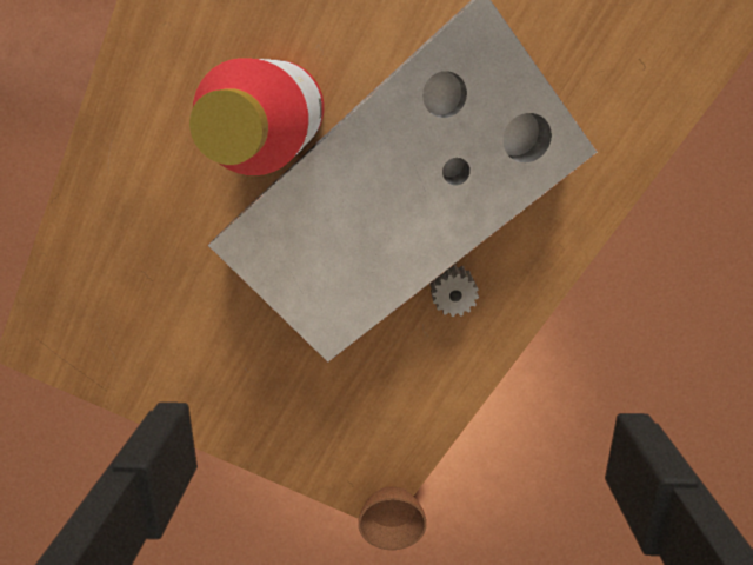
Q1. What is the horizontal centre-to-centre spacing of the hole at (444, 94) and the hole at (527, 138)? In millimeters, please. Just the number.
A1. 55

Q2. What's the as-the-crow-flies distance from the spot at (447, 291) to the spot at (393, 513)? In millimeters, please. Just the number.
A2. 223

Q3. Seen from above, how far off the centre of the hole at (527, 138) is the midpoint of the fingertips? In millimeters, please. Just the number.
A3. 89

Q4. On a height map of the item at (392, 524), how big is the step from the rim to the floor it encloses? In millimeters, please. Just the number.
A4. 18

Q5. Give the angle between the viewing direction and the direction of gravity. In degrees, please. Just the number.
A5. 22

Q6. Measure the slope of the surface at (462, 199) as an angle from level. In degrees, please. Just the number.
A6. 0

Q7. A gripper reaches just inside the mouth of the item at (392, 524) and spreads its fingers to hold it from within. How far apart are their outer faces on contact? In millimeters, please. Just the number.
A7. 54

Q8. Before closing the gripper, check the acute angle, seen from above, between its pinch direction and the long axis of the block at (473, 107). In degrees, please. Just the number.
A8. 41

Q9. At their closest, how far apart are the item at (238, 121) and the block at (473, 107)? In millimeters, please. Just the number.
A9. 4

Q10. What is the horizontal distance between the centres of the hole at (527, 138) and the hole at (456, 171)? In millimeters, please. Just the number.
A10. 45

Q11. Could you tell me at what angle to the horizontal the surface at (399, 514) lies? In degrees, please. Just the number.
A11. 0

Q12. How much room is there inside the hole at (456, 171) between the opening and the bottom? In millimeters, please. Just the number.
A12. 27

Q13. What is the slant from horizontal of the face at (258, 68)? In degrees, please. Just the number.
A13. 63

